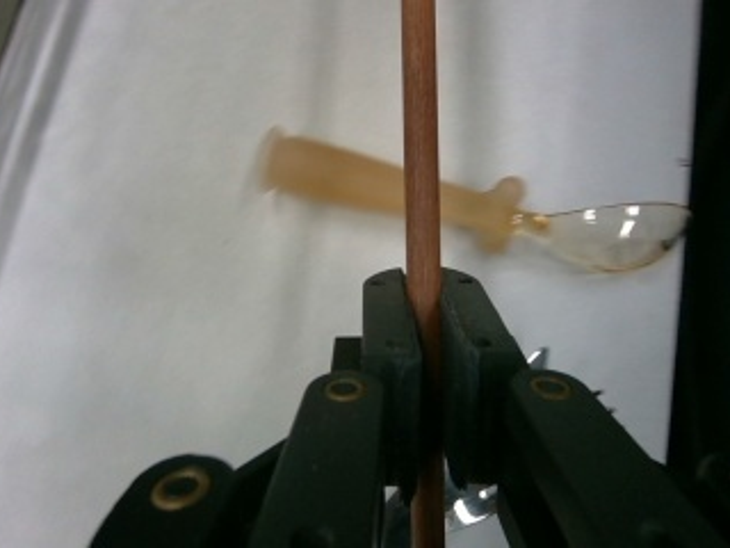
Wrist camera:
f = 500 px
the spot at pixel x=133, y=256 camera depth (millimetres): 167
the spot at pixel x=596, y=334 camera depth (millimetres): 149
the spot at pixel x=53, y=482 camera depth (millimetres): 154
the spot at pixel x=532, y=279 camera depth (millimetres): 154
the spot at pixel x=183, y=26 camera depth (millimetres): 183
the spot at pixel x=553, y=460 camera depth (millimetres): 55
